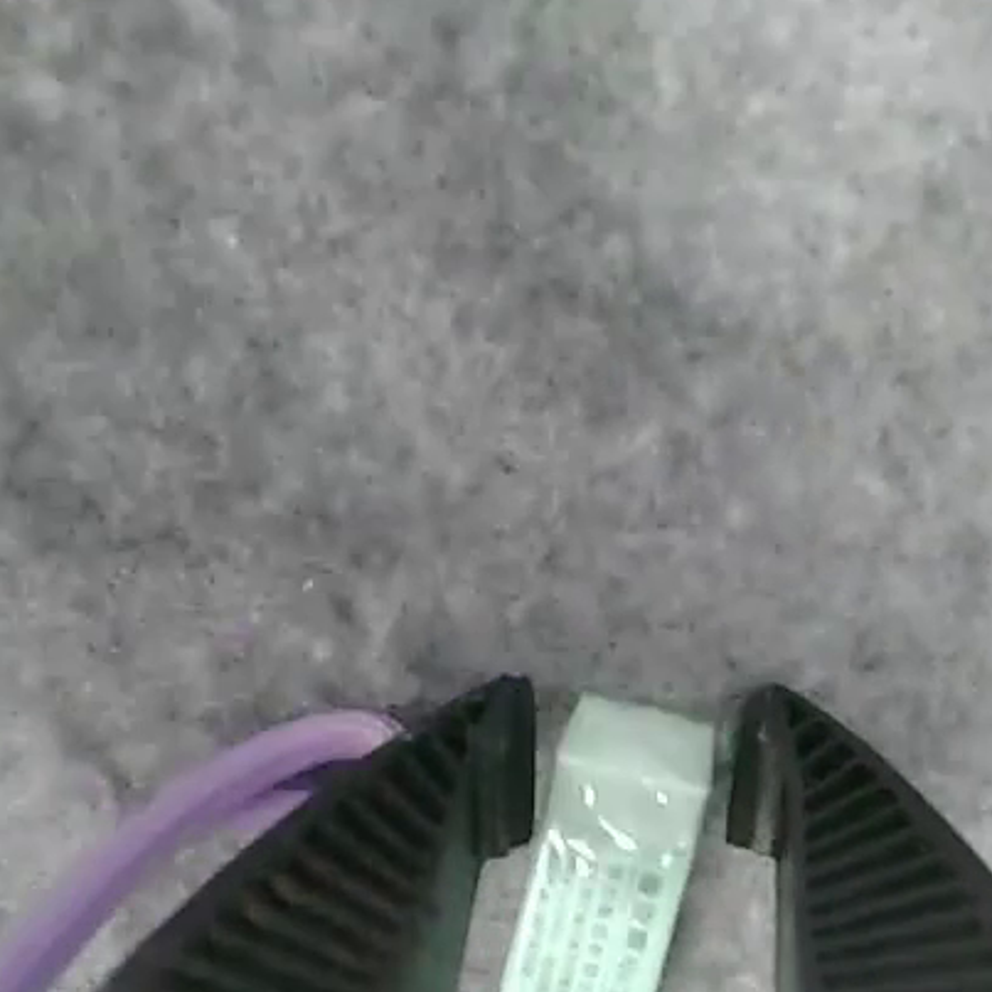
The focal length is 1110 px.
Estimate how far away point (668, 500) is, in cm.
11.5
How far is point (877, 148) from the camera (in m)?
0.10
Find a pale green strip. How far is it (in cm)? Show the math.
Pixel: (614, 870)
Edges: (523, 905), (671, 941)
Span in pixels = sqrt((671 - 523)**2 + (941 - 905)**2) = 152 px
True span ~ 1.6 cm
Depth = focal length * true span / span in pixels = 1110 * 1.6 / 152 = 11.7 cm
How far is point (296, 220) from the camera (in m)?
0.11
